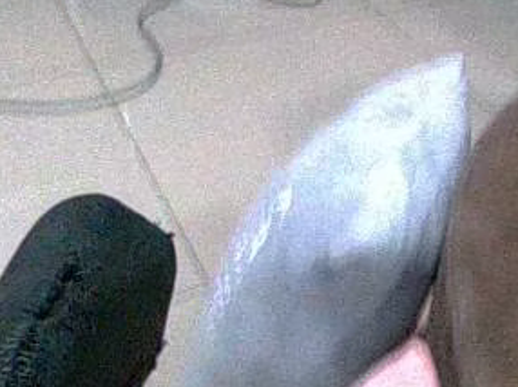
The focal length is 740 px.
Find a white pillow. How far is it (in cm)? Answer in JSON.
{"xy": [325, 283], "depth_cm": 44.5}
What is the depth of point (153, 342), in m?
0.092
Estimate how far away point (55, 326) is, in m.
0.070
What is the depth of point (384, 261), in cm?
44.7
